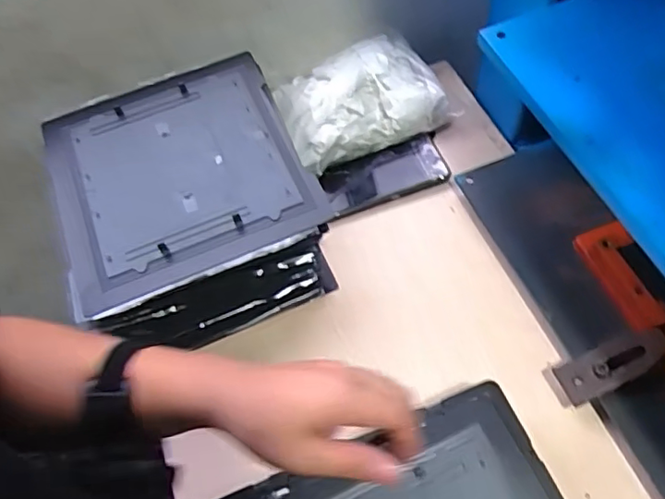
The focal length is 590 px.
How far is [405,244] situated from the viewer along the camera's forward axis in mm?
657

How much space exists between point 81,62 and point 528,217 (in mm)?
495

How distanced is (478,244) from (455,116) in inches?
6.55

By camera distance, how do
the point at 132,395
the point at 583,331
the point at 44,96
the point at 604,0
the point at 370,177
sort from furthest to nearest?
the point at 370,177, the point at 44,96, the point at 583,331, the point at 604,0, the point at 132,395

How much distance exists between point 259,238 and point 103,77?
274 mm

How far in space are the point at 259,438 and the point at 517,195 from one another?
413 mm

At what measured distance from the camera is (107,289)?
50.4 centimetres

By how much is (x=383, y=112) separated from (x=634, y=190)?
327mm

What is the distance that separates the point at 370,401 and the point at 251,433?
2.88 inches

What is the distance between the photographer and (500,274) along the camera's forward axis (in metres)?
0.628

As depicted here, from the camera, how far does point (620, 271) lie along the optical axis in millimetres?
551

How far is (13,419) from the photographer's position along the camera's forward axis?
0.364 metres

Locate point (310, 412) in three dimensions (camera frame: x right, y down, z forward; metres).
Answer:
(-0.013, 0.096, 0.348)

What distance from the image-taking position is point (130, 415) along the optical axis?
0.371 m

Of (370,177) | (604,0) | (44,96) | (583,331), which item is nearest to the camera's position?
(604,0)

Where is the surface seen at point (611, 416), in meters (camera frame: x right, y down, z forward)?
(0.258, 0.154, 0.543)

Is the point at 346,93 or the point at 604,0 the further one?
the point at 346,93

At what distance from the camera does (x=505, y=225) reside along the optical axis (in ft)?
2.087

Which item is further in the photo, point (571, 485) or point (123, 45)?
point (123, 45)

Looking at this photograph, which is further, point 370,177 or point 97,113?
point 370,177

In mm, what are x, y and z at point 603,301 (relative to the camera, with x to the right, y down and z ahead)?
(258, 50, 561)

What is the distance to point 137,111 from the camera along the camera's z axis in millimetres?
588

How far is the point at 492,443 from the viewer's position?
0.473 m
